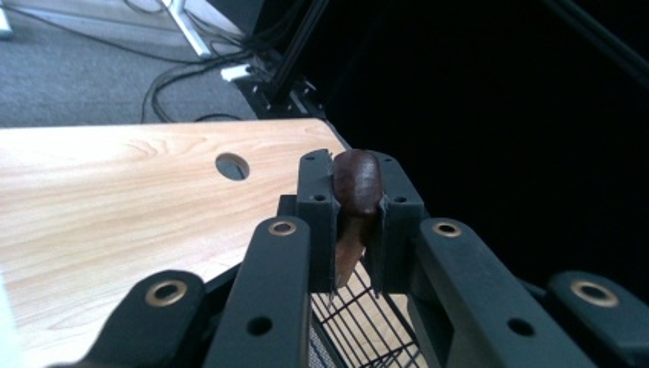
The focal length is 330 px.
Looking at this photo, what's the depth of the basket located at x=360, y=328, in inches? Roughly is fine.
14 in
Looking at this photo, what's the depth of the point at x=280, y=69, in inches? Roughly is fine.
66 in
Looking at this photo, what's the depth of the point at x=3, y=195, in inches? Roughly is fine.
12 in
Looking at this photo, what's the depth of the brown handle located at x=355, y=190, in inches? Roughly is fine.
4 in
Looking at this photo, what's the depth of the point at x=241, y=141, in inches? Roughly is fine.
20 in
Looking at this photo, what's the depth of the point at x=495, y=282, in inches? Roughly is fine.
2 in
